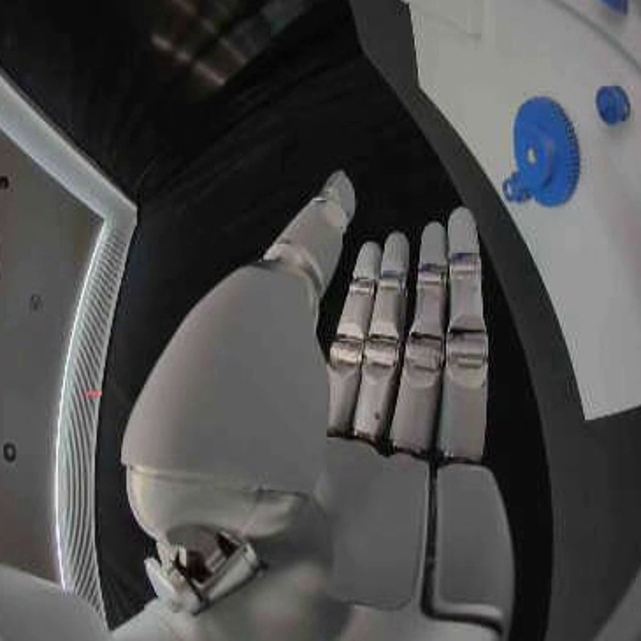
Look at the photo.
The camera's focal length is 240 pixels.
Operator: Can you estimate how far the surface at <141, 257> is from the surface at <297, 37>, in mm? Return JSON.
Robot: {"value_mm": 1444}
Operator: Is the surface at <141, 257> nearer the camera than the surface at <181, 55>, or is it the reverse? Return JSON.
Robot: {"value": "surface at <181, 55>"}
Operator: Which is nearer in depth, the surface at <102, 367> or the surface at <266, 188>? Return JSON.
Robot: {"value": "surface at <266, 188>"}
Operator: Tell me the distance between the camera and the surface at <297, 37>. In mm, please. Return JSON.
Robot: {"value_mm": 809}
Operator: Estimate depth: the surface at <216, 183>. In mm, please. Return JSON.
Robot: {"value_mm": 1107}
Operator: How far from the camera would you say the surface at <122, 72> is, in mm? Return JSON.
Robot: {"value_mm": 678}
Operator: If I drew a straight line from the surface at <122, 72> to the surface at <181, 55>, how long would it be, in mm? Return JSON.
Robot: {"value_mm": 352}
